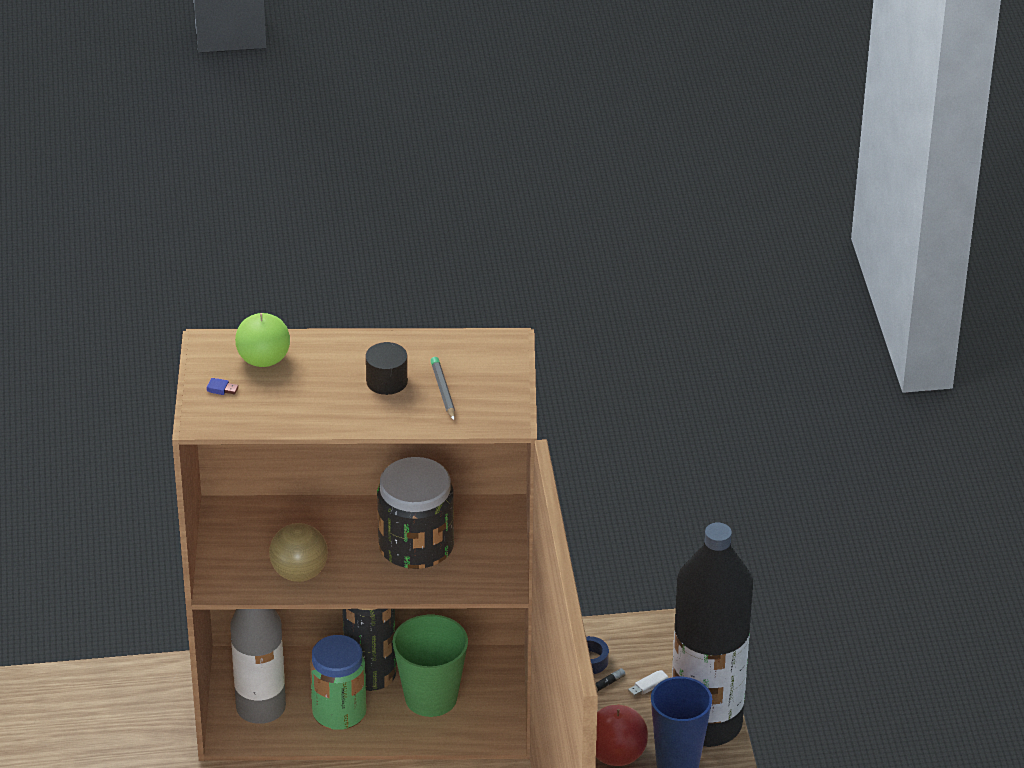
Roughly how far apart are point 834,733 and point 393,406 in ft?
4.619

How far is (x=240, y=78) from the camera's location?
6.011m

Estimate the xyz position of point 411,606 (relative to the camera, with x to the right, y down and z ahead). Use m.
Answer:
(-0.114, 0.253, 3.724)

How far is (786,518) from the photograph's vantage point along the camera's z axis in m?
5.123

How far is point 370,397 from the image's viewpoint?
360.9 centimetres

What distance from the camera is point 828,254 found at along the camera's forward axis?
5.628 m

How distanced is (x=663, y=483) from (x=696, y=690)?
1.360 m

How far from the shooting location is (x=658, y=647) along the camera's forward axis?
4.033 metres

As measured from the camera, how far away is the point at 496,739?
390.6 cm

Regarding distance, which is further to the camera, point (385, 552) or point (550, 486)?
point (385, 552)

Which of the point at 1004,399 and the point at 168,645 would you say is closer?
the point at 168,645

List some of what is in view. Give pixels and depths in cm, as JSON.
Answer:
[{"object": "ball", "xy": [298, 552], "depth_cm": 370.3}, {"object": "jar", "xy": [415, 513], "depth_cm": 370.6}]

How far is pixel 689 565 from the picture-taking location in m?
3.773

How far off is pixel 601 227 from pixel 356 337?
203.3cm

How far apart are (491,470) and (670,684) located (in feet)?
1.073

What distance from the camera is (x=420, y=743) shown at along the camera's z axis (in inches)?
153.55

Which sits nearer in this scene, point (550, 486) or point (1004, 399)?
point (550, 486)

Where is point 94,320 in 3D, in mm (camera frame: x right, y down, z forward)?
(-698, -106, 5481)
